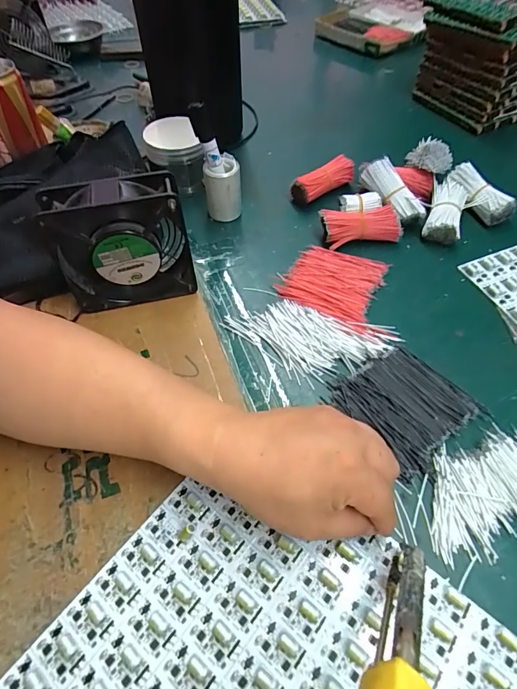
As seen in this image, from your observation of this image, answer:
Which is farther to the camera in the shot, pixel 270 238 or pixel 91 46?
pixel 91 46

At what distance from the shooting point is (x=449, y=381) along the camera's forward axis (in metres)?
0.355

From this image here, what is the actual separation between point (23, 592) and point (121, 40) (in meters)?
1.027

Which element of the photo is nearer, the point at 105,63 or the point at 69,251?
the point at 69,251

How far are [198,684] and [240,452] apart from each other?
0.468 ft

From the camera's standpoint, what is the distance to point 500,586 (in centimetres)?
26.5

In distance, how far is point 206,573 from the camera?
268mm

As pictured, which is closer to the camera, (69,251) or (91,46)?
(69,251)

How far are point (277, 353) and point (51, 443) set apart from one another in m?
0.206

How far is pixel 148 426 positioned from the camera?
253 mm

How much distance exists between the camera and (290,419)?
25.1 centimetres

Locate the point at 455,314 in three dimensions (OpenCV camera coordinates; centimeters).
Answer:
(20.4, -3.1, 40.1)

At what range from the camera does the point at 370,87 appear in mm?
849

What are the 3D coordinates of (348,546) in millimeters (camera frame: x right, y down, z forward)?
(64, 143, 275)

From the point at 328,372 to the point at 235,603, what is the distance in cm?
19.7

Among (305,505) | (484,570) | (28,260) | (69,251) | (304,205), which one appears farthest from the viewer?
(304,205)

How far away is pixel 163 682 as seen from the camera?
0.236m

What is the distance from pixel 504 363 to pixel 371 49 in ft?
2.276

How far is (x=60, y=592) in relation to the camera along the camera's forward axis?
265mm

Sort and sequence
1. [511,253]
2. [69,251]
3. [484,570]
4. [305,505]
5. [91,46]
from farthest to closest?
[91,46]
[511,253]
[69,251]
[484,570]
[305,505]

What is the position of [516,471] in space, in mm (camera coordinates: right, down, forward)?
(199, 98, 299)

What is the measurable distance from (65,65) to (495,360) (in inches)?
32.65

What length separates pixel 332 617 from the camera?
25.4 centimetres
